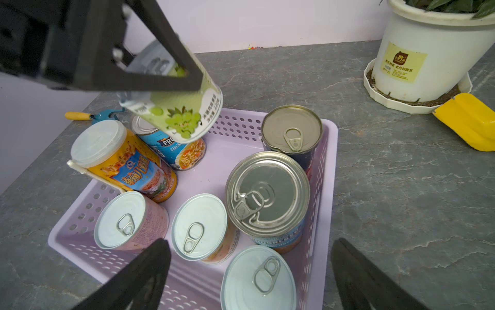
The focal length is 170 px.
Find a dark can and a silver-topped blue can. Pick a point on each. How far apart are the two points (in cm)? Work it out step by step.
Dark can: pixel (292, 131), depth ≈ 21.3 cm
Silver-topped blue can: pixel (267, 198), depth ≈ 17.3 cm
Offset in the image plane ≈ 7.4 cm
Depth offset = 21.3 - 17.3 = 4.0 cm
Total distance = √(offset in the image plane² + depth offset²) = √(7.4² + 4.0²) = 8.4 cm
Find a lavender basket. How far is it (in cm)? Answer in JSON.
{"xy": [80, 222], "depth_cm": 26.0}
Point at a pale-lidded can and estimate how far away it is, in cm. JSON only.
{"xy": [257, 276], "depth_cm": 18.0}
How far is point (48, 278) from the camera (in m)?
0.286
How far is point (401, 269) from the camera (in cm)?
20.7
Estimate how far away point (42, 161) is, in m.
0.459
